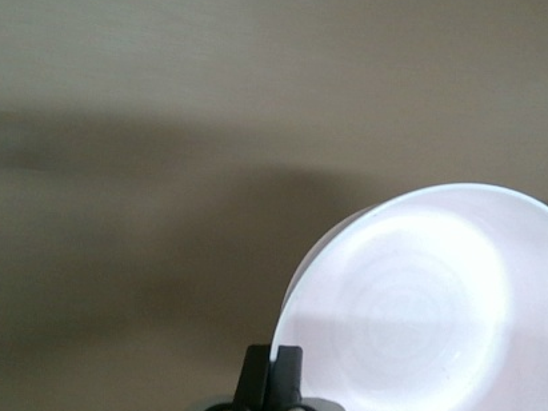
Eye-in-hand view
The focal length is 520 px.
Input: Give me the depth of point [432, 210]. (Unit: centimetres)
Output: Looks like 18.8 centimetres.
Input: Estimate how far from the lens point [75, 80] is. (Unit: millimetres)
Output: It's about 251 millimetres away.
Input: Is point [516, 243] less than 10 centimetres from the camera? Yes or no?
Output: No.
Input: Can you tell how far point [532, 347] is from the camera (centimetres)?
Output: It's about 19.0 centimetres away.
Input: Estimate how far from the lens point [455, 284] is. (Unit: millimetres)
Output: The camera is 200 millimetres from point [455, 284].
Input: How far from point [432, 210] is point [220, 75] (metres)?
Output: ~0.136 metres
